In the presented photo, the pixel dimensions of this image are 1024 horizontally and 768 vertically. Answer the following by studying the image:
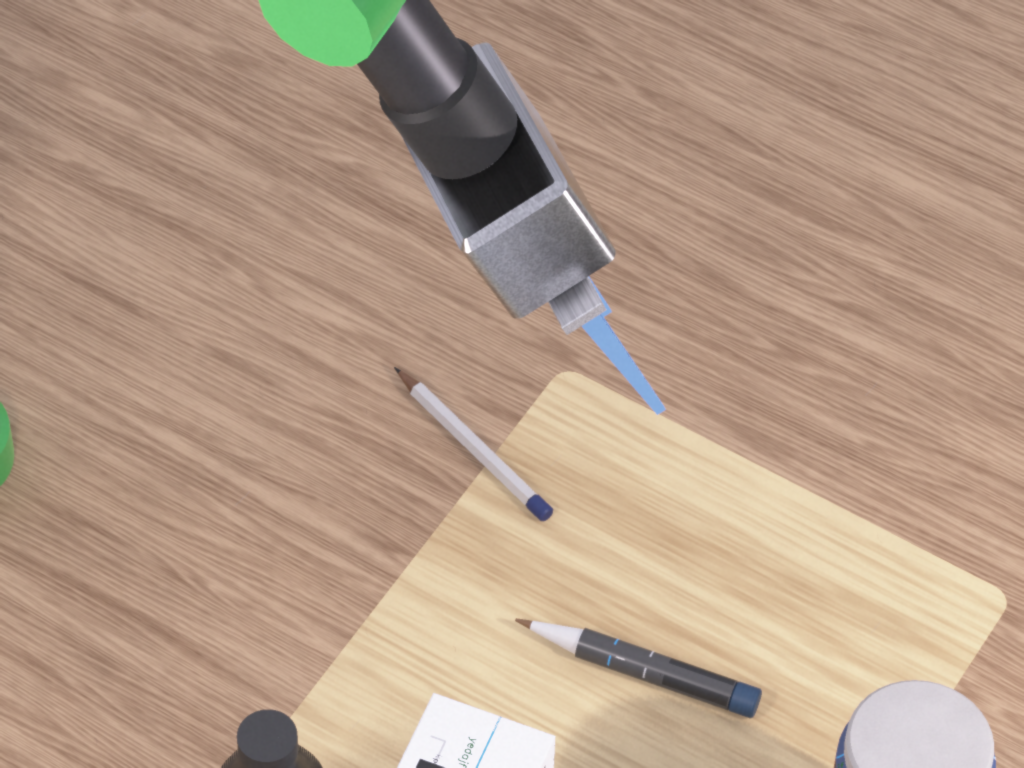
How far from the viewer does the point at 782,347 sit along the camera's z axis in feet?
6.967

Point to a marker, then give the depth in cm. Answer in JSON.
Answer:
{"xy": [652, 667], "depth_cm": 197.1}

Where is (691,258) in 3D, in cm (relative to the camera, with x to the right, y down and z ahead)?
(10.8, -7.6, 216.2)

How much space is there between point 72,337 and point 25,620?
198 millimetres

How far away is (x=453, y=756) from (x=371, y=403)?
15.22 inches

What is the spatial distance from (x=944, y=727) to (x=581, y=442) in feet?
1.158

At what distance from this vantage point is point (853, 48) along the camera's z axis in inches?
89.12

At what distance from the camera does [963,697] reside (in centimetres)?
181.9

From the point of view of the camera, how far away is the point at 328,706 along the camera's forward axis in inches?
77.65

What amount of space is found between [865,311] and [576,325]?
2.068ft

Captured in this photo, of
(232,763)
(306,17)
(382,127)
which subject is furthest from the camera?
(382,127)

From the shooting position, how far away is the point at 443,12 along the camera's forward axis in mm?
2276

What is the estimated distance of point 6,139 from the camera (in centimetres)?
220.8

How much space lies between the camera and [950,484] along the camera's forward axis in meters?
2.067

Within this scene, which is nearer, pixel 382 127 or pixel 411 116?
pixel 411 116

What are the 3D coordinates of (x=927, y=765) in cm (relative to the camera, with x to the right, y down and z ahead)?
(20.8, 19.1, 179.6)

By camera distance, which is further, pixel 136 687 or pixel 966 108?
pixel 966 108

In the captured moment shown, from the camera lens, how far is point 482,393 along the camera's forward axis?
2.100 meters
